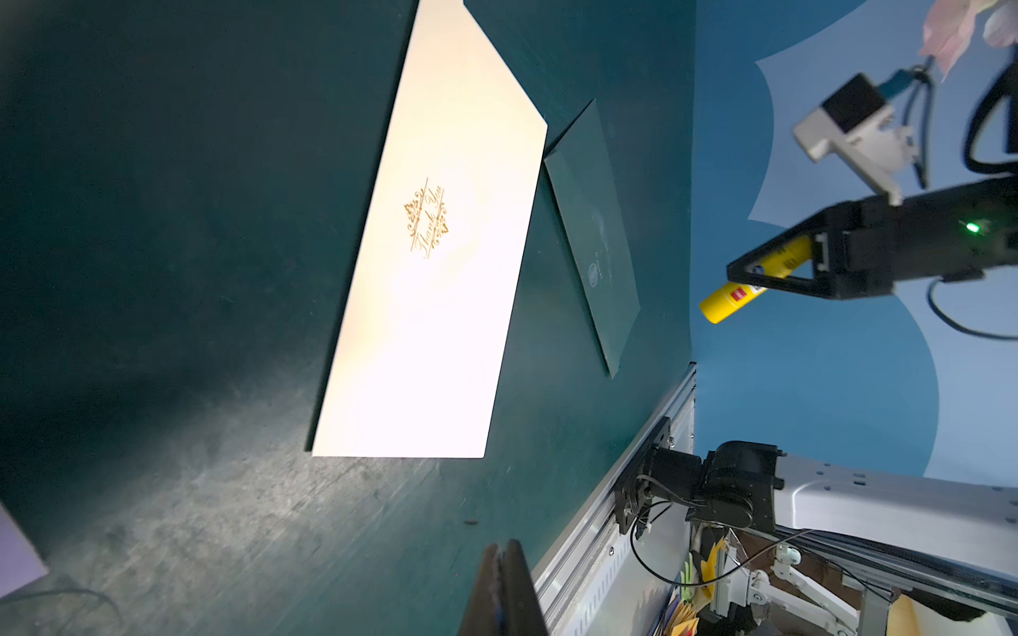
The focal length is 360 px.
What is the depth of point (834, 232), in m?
0.273
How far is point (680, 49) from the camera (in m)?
0.461
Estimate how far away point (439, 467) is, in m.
0.199
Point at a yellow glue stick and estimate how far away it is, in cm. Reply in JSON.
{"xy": [782, 261], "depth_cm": 30.5}
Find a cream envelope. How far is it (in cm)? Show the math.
Location: (408, 403)
Edges: (396, 456), (494, 48)
Span in the image = sqrt((494 - 396)^2 + (456 - 48)^2) = 420 px
Physical span ≈ 21.5 cm
Distance from the camera = focal length * physical span / span in the image = 360 * 21.5 / 420 = 18.4 cm
